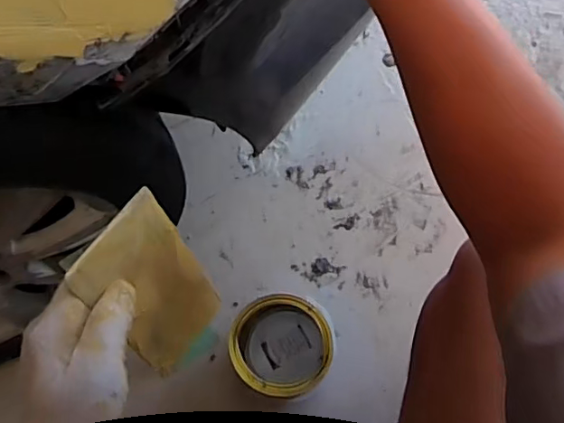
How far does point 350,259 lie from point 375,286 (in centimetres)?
6.7

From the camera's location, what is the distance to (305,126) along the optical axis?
1102 millimetres

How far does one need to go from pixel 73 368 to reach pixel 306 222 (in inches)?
28.06

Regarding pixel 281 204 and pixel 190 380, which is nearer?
pixel 190 380

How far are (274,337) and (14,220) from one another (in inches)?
19.57

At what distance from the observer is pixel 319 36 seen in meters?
0.622

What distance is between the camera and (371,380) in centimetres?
94.4

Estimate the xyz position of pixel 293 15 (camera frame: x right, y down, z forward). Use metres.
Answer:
(0.011, -0.198, 0.549)

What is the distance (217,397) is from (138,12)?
2.190ft

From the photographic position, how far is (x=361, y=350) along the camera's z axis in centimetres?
96.1

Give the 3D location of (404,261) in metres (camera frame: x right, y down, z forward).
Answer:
(0.228, 0.093, 1.011)

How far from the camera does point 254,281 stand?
1017 millimetres

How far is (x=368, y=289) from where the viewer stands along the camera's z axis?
0.994 meters

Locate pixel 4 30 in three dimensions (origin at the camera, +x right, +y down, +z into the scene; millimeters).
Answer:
(-179, -117, 350)

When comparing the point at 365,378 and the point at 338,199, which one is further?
the point at 338,199

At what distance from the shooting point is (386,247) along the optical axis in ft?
3.350

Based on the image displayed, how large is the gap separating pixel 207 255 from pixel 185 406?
0.284m

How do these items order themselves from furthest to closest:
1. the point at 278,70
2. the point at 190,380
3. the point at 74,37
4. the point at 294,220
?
1. the point at 294,220
2. the point at 190,380
3. the point at 278,70
4. the point at 74,37

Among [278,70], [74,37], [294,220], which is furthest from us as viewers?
[294,220]

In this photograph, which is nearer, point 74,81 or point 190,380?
point 74,81

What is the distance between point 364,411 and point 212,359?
10.94 inches

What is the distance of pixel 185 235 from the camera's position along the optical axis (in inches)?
40.85

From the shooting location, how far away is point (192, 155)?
1.079 metres
